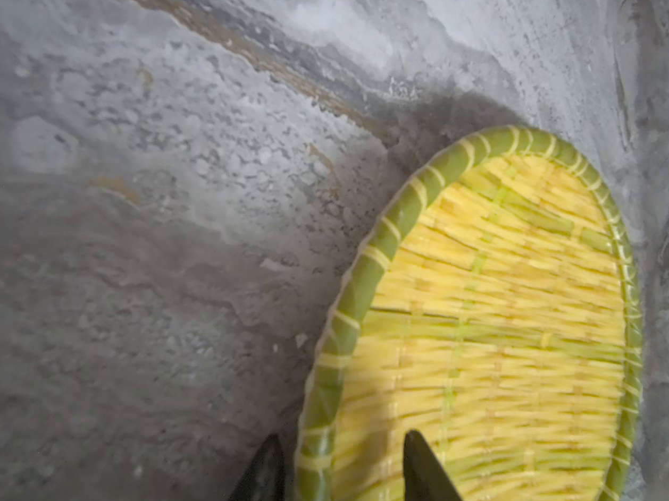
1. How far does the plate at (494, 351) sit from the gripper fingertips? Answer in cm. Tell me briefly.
7.0 cm from the fingertips.
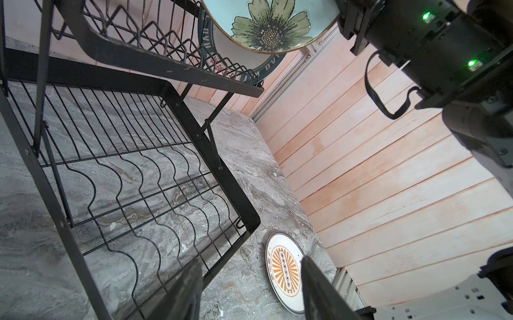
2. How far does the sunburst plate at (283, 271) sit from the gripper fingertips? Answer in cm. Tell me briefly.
42.9 cm from the fingertips.
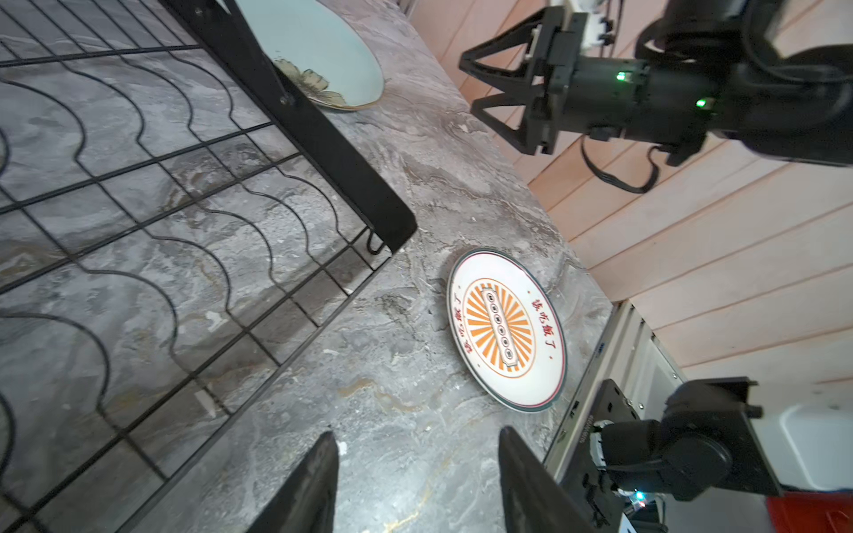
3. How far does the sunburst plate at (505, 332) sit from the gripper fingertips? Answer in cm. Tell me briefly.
27.4 cm from the fingertips.
